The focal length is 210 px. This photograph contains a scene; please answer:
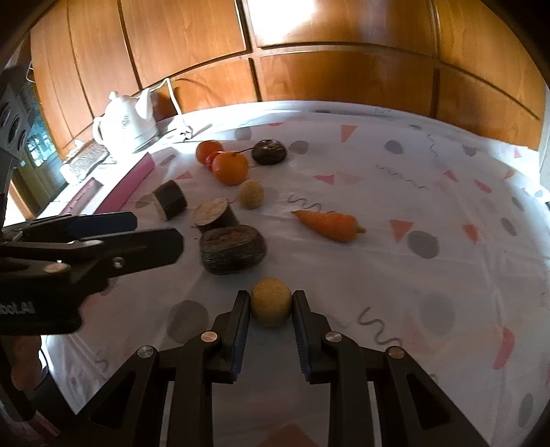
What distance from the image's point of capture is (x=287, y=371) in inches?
3.85

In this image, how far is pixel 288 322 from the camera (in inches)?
4.63

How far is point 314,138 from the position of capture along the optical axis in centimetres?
26.9

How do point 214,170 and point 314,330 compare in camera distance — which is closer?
point 314,330

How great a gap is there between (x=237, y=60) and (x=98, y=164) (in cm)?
57.4

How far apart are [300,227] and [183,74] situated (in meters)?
0.52

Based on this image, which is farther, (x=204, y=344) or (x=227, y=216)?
(x=227, y=216)

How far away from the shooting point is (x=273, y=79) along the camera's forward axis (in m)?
0.36

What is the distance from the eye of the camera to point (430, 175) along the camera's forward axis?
19.7cm

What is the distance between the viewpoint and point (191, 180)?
0.822 ft

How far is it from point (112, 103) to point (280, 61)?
419mm

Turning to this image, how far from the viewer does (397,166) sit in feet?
0.70

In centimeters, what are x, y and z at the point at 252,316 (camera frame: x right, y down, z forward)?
(-1.0, 4.2, 11.3)

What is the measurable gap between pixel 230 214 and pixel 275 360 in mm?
110

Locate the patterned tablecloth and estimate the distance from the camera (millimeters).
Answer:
[430,193], 178 millimeters

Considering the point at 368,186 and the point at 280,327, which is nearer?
the point at 280,327

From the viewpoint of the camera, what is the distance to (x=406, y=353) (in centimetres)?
6.0

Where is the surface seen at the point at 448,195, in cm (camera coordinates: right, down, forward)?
(20.0, -5.1, 17.1)

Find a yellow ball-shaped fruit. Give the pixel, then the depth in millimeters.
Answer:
[271,302], 106 millimeters
